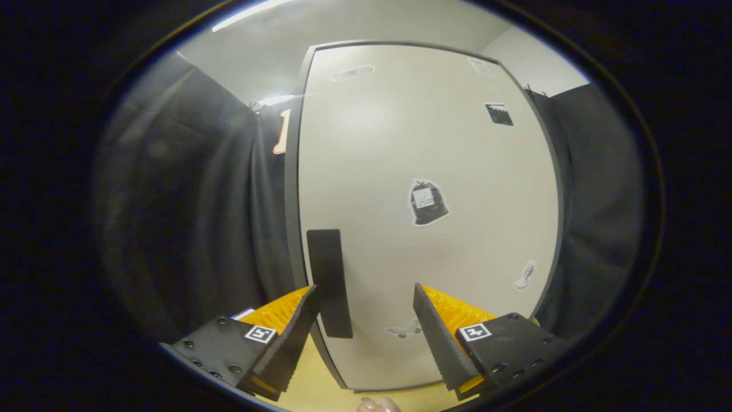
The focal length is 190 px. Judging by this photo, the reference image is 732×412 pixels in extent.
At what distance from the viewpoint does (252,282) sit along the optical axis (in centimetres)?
66.3

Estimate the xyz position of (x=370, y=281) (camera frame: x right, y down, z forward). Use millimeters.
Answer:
(0, 78, 177)

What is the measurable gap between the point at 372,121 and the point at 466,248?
0.587 feet

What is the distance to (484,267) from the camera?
172 millimetres

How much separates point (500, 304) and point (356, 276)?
0.19 meters

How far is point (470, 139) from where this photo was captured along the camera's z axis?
169 mm

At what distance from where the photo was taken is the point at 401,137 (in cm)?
17.2

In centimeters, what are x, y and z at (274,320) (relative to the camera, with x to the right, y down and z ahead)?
(-5.6, 7.1, 8.1)

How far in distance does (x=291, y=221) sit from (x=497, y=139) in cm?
25.2

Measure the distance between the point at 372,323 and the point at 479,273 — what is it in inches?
5.38

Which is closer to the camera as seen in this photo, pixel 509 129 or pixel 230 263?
pixel 509 129

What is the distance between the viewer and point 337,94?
0.567ft

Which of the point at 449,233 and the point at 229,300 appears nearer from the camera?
the point at 449,233

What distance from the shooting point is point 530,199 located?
0.551ft

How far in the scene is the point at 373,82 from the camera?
0.17 metres

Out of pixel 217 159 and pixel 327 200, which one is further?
pixel 217 159

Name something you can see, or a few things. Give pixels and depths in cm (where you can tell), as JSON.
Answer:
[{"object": "lone pale shoe cabinet door", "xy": [422, 171], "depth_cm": 17.2}, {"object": "ceiling strip light", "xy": [252, 12]}, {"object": "dark cloth walls", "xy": [189, 217]}]

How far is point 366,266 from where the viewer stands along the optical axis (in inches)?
6.94
